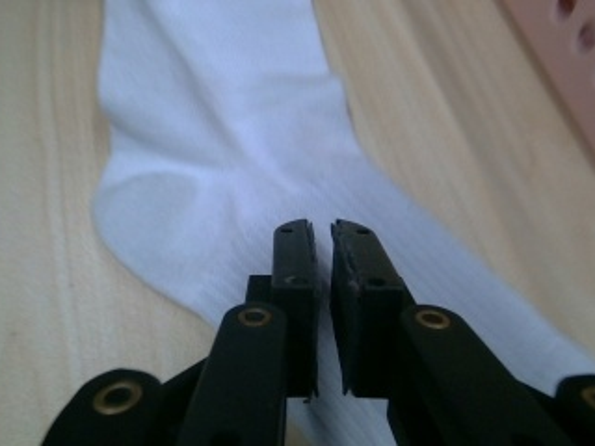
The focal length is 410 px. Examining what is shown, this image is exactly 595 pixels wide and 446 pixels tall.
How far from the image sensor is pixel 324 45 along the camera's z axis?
156mm

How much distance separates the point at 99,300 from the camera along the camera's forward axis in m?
0.113

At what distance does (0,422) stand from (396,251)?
0.110 meters

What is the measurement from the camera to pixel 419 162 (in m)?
0.140

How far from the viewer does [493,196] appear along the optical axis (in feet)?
0.451

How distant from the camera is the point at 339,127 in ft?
0.420

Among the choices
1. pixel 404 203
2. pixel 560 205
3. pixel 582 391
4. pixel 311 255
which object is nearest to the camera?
pixel 582 391

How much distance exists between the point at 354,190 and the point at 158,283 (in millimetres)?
58

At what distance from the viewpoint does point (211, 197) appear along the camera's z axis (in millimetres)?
106

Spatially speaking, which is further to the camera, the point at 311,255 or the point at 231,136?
the point at 231,136

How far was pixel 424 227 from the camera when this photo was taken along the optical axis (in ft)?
0.365

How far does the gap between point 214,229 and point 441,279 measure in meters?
0.058

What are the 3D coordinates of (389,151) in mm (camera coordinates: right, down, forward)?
(32, -25, 141)

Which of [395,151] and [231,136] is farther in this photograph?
[395,151]

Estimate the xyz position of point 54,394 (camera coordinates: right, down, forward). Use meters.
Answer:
(-0.063, 0.045, 0.102)

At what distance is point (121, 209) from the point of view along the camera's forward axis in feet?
0.339

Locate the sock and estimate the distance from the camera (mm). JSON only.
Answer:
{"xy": [212, 140], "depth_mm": 115}

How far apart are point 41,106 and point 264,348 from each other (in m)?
0.126
